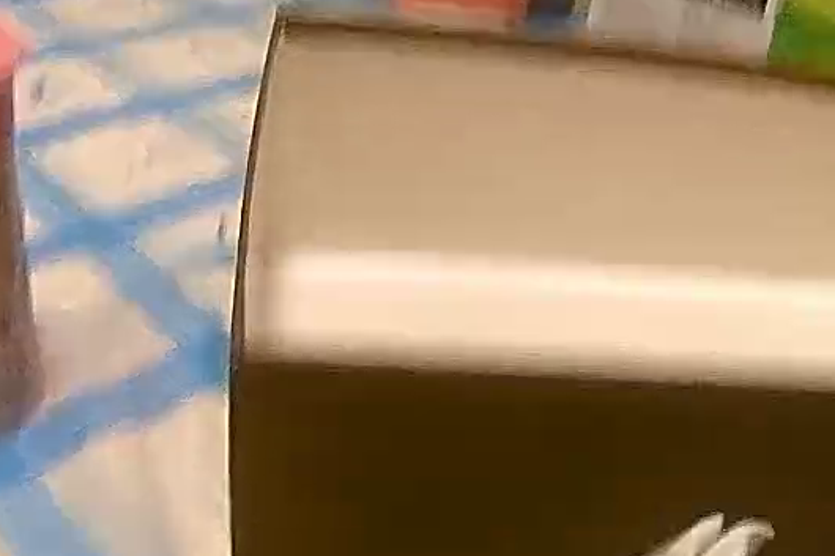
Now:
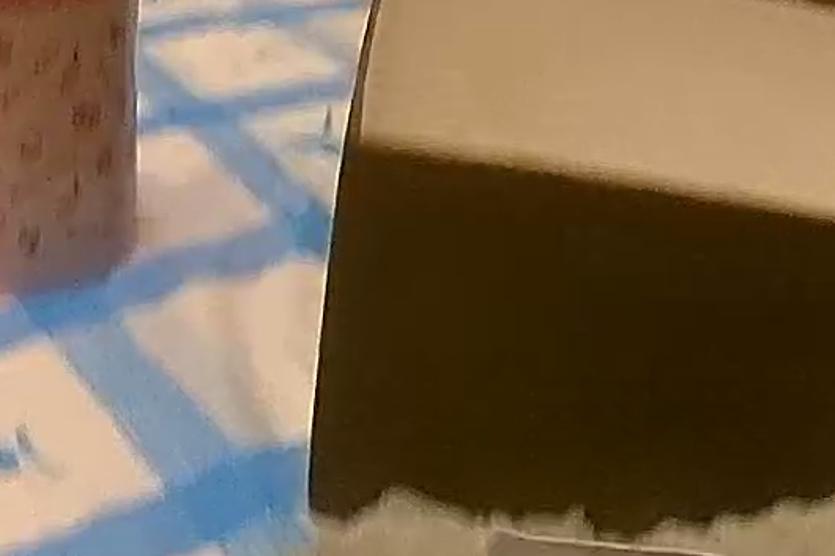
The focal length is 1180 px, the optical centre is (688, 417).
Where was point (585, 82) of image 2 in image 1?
[475, 174]
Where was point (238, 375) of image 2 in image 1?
[156, 532]
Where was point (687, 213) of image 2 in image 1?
[578, 387]
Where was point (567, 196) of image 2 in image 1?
[458, 383]
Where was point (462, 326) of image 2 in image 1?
[368, 508]
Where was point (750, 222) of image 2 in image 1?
[642, 389]
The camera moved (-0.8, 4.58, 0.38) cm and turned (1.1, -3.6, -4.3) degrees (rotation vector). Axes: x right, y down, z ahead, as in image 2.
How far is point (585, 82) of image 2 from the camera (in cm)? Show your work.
Same point in image 1: (475, 174)
Lens distortion: too large to triangulate
Estimated depth ≈ 50.6 cm
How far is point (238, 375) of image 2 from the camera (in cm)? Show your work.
Same point in image 1: (156, 532)
Lens distortion: too large to triangulate
Estimated depth ≈ 36.1 cm
